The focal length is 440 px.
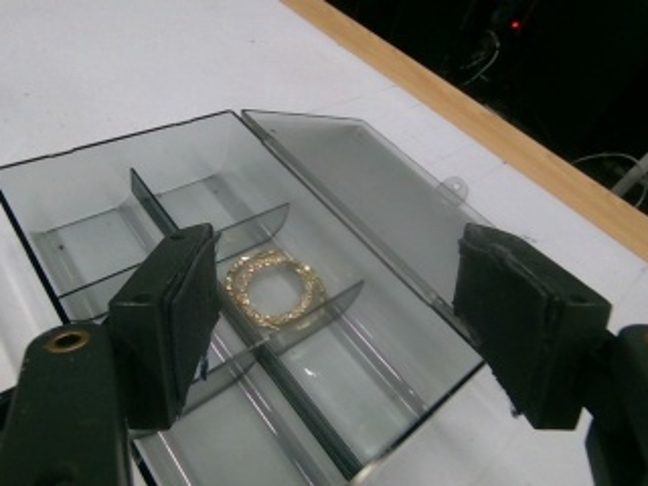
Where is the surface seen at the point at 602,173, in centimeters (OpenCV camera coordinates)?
(94.0, -23.7, 152.6)

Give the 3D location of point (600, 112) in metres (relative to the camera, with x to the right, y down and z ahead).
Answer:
(0.844, -0.400, 1.379)

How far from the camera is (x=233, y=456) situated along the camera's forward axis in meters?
0.168

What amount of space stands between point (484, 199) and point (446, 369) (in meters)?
0.153

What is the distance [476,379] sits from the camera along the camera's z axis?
0.217 meters

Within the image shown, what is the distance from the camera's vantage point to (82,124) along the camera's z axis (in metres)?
0.274

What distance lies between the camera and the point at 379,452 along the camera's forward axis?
0.180 metres

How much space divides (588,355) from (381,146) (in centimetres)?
27.3

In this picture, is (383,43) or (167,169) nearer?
(167,169)

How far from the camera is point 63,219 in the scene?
0.218m

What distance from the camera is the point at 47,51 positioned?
1.041 feet

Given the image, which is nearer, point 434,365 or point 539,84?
point 434,365

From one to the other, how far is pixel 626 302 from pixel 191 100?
31.9 cm

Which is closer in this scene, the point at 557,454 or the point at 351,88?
the point at 557,454

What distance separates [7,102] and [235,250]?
189 millimetres

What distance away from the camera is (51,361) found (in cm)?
5.9

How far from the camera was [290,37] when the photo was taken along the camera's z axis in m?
0.419

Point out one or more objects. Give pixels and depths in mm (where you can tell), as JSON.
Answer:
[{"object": "gold bracelet", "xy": [274, 288]}, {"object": "open smoked-plastic organizer box", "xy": [67, 227], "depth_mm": 218}]
